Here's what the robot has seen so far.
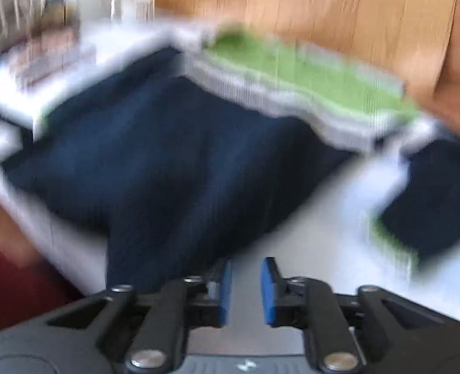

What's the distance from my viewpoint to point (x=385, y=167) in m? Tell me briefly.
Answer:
The distance from the camera to point (x=385, y=167) is 0.295 m.
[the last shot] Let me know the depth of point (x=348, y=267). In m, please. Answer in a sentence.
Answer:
Relative to the camera, point (x=348, y=267) sits at a depth of 0.214 m.
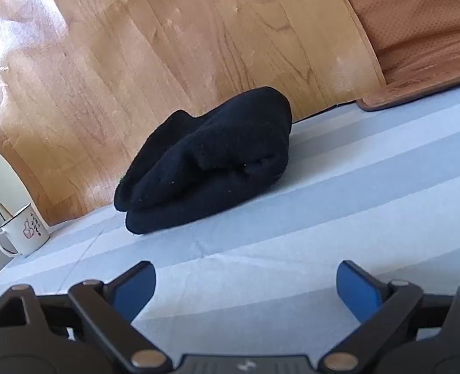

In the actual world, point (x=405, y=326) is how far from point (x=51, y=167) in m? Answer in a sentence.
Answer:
The actual distance between point (x=405, y=326) and point (x=51, y=167) is close to 0.706 m.
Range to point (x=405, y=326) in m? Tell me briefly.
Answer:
The camera is separated from point (x=405, y=326) by 0.068 m.
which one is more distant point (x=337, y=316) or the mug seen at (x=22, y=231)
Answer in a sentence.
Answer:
Comparing the mug seen at (x=22, y=231) and point (x=337, y=316), the more distant object is the mug seen at (x=22, y=231).
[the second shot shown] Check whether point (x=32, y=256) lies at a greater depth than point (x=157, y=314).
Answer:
Yep.
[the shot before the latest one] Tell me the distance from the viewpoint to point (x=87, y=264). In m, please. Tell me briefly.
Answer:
The depth of point (x=87, y=264) is 0.236 m.
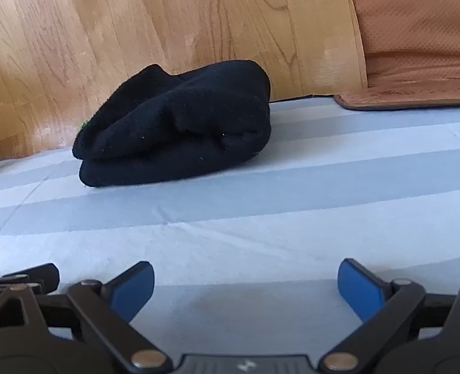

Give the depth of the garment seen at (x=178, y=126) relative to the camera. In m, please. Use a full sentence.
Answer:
The camera's distance to the garment seen at (x=178, y=126) comes out to 0.255 m.
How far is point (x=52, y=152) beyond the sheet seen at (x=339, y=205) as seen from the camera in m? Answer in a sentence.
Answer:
The distance from the camera to point (x=52, y=152) exceeds that to the sheet seen at (x=339, y=205) by 0.305 m.
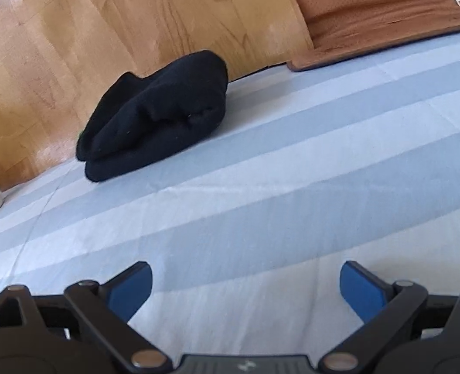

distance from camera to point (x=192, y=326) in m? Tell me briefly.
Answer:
Point (x=192, y=326) sits 0.163 m from the camera.
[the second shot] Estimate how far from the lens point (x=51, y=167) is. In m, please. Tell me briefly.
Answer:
Point (x=51, y=167) appears at a camera distance of 0.622 m.
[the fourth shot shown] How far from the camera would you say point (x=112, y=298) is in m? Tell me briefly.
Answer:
The camera is separated from point (x=112, y=298) by 0.097 m.
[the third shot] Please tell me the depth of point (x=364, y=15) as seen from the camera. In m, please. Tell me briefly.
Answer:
The z-distance from the camera to point (x=364, y=15) is 0.380 m.
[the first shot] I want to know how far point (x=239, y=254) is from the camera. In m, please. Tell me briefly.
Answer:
Point (x=239, y=254) appears at a camera distance of 0.230 m.
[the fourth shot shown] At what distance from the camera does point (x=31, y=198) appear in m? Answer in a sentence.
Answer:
Judging by eye, point (x=31, y=198) is 0.491 m from the camera.
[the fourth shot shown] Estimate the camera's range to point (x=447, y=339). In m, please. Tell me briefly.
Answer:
Point (x=447, y=339) is at a depth of 0.053 m.
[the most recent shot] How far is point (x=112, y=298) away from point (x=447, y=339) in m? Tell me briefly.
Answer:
The distance separating point (x=112, y=298) and point (x=447, y=339) is roughly 0.096 m.
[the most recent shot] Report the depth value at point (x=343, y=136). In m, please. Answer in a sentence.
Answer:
Seen from the camera, point (x=343, y=136) lies at a depth of 0.242 m.
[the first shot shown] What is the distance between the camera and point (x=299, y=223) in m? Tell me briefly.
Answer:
In camera coordinates, point (x=299, y=223) has a depth of 0.246 m.
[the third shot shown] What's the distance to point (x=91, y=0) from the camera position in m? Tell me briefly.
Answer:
Along the camera's viewing axis, point (x=91, y=0) is 0.415 m out.
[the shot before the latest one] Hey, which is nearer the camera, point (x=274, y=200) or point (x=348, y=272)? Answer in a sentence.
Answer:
The nearer to the camera, of point (x=274, y=200) and point (x=348, y=272), is point (x=348, y=272).
